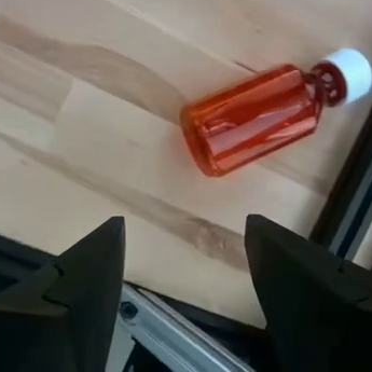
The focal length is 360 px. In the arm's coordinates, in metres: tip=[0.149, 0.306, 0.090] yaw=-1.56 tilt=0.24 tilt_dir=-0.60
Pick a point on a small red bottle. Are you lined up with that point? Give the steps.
Small red bottle: at (255, 120)
Spot straight below the gripper: (154, 178)
Gap right in the image ≈ 0.052 m
Gap up in the image ≈ 0.035 m
Image right, in the arm's axes = (cos(yaw), sin(yaw)) = (cos(-1.56), sin(-1.56)) = (0.011, -1.000)
Image up, in the arm's axes = (-sin(yaw), cos(yaw)) = (1.000, 0.011)
Move = gap right × image right + gap up × image up = 0.052 × (0.011, -1.000) + 0.035 × (1.000, 0.011) = (0.036, -0.052) m
New position = tip + move = (0.149, 0.306) + (0.036, -0.052) = (0.185, 0.254) m
Distance to move = √(0.036² + (-0.052)²) = 0.063 m
Lined up (within 0.02 m)? 0.063 ≥ 0.02, so no
